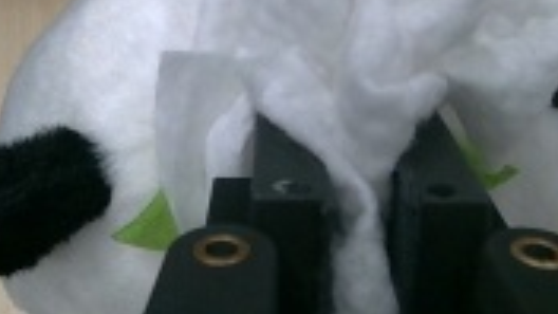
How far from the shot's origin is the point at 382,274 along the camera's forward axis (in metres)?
0.09

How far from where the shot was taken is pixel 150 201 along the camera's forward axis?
11.0cm

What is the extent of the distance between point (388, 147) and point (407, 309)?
0.02 meters

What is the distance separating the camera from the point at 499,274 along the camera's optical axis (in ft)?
0.23

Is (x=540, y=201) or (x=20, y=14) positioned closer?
(x=540, y=201)

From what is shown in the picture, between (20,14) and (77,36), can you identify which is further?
(20,14)

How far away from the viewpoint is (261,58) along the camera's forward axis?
0.303 feet

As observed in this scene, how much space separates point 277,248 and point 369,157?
0.02 m

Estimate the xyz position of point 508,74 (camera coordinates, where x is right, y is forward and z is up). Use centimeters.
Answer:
(3.0, 8.9, 1.1)

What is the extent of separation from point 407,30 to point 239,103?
0.03 meters

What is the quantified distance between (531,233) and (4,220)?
74 millimetres

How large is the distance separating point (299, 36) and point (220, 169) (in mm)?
22

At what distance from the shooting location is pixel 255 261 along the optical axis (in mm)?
70

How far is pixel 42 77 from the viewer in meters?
0.12

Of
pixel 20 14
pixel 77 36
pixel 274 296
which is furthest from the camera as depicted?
pixel 20 14

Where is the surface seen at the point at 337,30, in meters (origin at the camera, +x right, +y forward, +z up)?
(0.008, 0.088, 0.017)

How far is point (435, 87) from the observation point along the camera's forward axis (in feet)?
0.28

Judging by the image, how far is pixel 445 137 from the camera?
0.299 feet

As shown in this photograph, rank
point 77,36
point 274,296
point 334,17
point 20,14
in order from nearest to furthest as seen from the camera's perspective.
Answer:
point 274,296
point 334,17
point 77,36
point 20,14

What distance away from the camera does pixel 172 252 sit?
72 millimetres

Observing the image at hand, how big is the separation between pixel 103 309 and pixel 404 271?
2.40 inches

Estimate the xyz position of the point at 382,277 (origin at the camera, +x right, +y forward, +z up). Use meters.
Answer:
(0.013, 0.086, -0.015)

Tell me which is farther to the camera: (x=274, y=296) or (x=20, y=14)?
(x=20, y=14)
